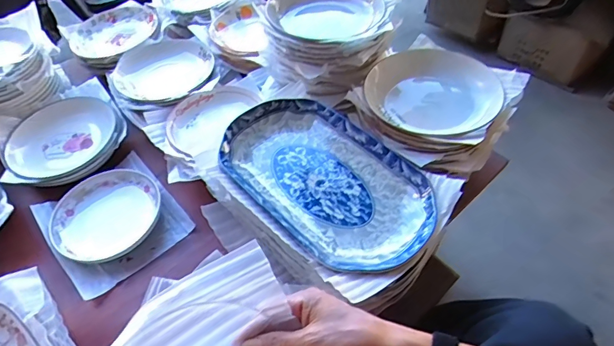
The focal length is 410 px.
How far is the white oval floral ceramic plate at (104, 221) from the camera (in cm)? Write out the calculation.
Endpoints: (51, 216), (159, 216)
Physical span ~ 18.1 cm
Span in the image = 159 - 51 = 108 px
Distance = focal length * physical span / span in the image = 410 * 18.1 / 108 = 68.7 cm
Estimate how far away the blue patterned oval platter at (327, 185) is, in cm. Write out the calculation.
Endpoints: (251, 107), (412, 257)
Physical span ~ 29.3 cm
Span in the image = sqrt((412 - 251)**2 + (257 - 107)**2) = 220 px
Distance = focal length * physical span / span in the image = 410 * 29.3 / 220 = 54.6 cm
